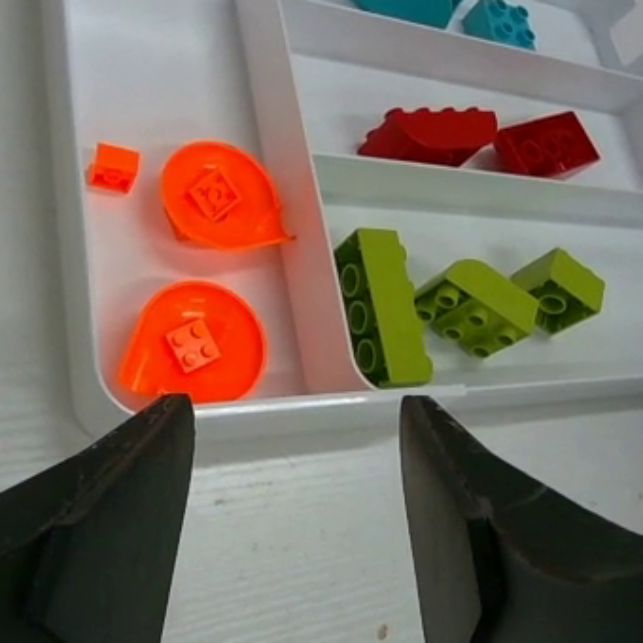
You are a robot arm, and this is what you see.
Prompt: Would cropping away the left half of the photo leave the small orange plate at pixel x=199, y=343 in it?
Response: no

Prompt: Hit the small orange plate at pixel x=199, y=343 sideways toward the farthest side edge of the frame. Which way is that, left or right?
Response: right

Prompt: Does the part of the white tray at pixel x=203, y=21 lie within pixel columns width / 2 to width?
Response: no

